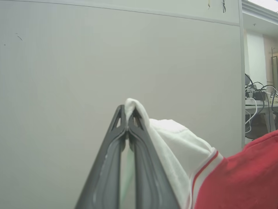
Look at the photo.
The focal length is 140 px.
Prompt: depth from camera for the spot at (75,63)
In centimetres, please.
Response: 49.9 cm

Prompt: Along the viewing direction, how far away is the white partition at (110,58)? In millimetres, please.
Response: 544 mm

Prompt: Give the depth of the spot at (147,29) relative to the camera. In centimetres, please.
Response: 59.6 cm

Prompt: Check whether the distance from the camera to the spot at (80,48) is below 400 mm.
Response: no

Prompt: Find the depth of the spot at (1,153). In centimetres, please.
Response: 41.2 cm

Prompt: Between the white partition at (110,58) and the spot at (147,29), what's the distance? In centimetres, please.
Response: 21.0 cm

